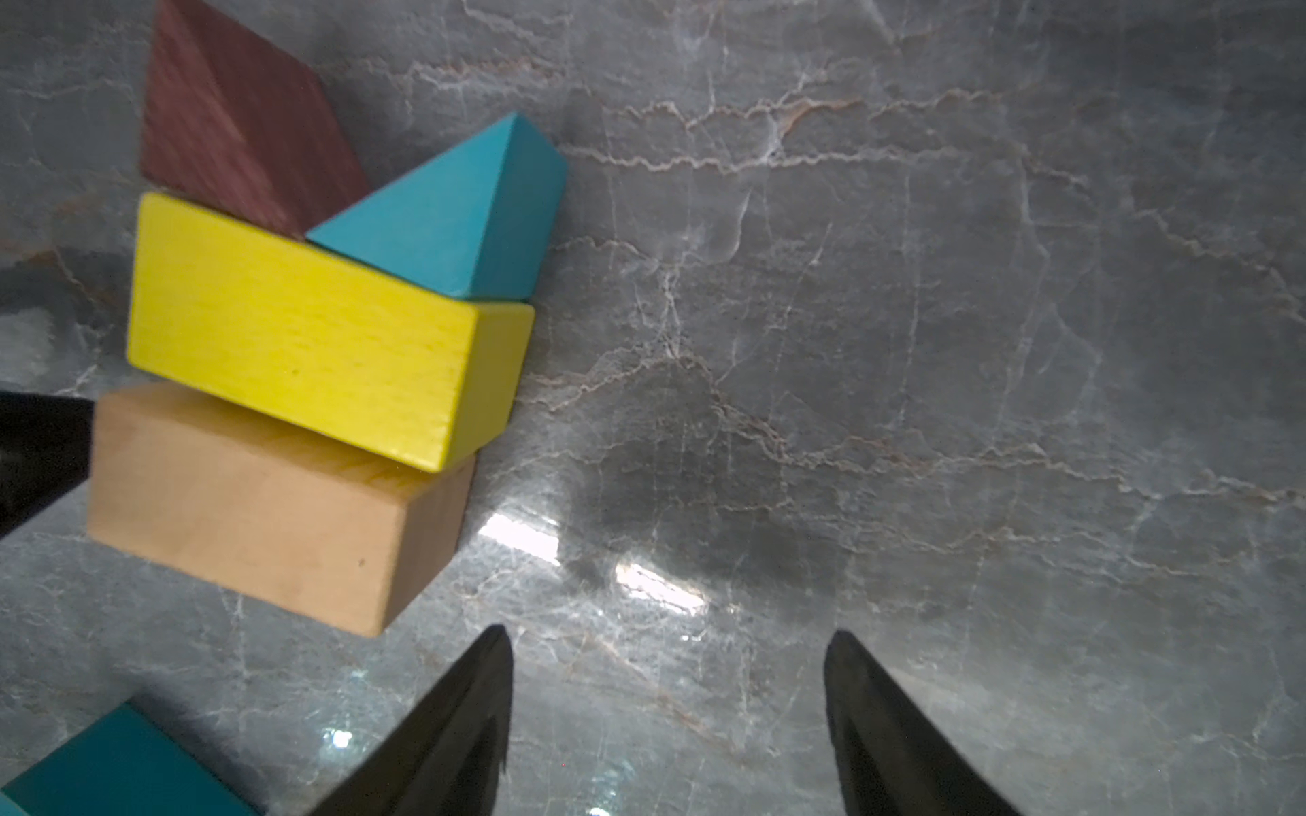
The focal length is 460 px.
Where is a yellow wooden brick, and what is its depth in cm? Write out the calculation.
Location: (265, 321)
Opposite edges: (291, 421), (340, 257)
Apparent size = sqrt((340 - 291)^2 + (421 - 257)^2) = 171 px
Real size ≈ 2.9 cm
Depth = focal length * real size / apparent size = 460 * 2.9 / 171 = 7.8 cm
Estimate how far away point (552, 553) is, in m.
0.12
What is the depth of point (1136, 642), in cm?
11.1
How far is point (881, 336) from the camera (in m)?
0.10
